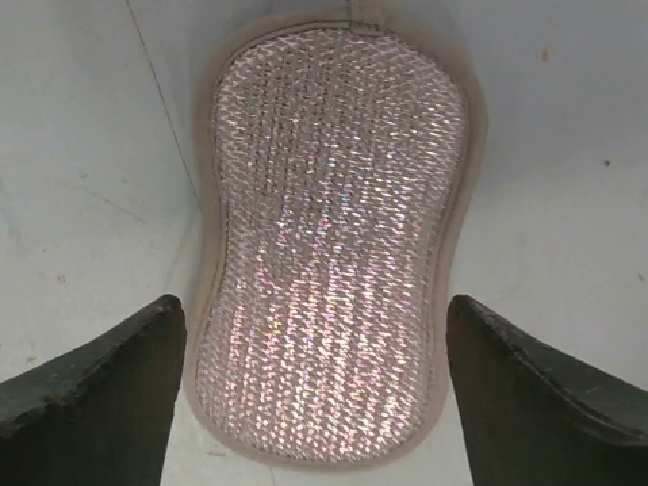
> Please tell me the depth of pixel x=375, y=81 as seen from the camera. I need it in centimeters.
19.1 cm
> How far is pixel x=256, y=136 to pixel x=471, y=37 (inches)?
3.1 in
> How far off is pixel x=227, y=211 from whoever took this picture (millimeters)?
199 mm
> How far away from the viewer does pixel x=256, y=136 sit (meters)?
0.195 m
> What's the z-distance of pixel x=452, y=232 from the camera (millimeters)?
207 mm
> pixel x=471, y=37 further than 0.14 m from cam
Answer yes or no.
yes
